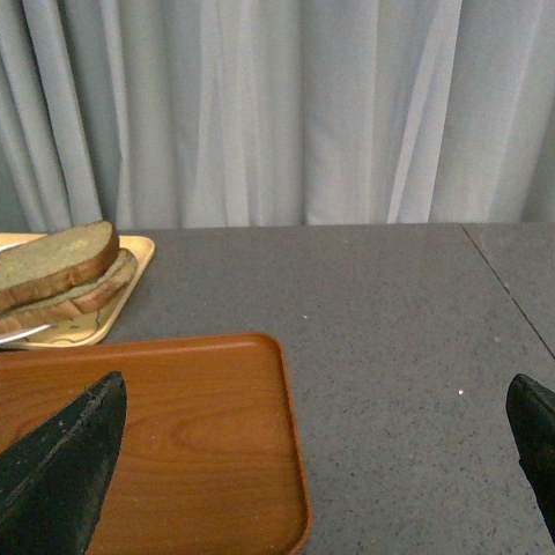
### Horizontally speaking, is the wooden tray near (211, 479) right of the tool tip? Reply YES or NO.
NO

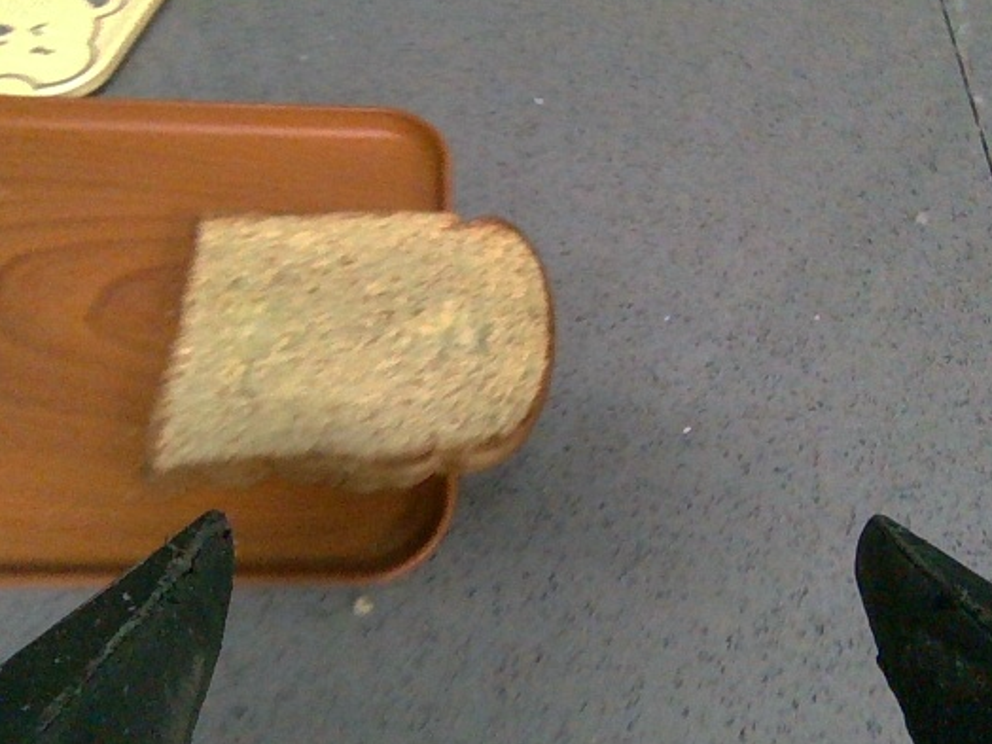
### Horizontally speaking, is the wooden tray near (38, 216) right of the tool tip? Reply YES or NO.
NO

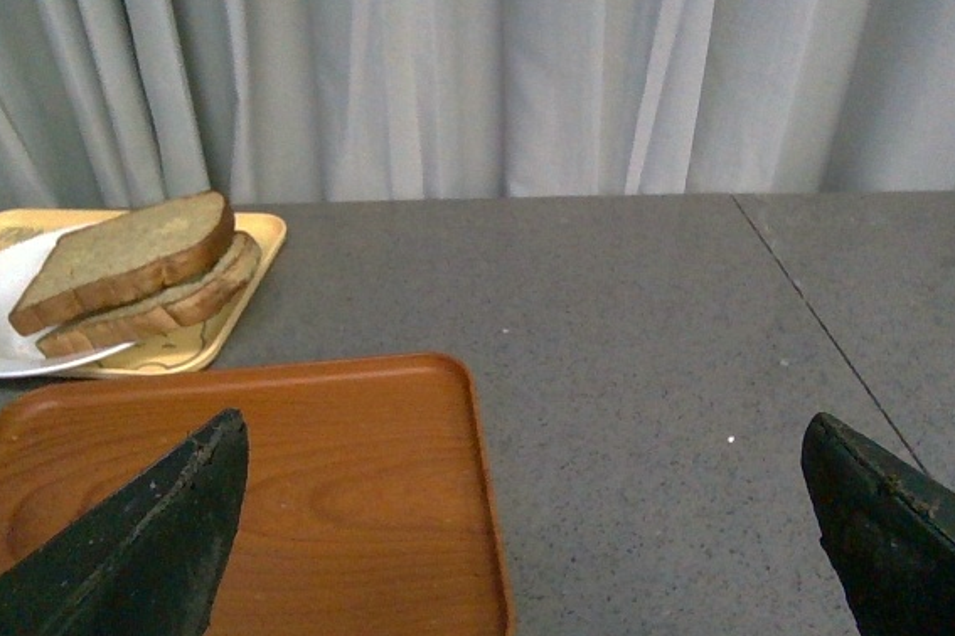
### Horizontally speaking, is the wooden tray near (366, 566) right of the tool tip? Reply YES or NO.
NO

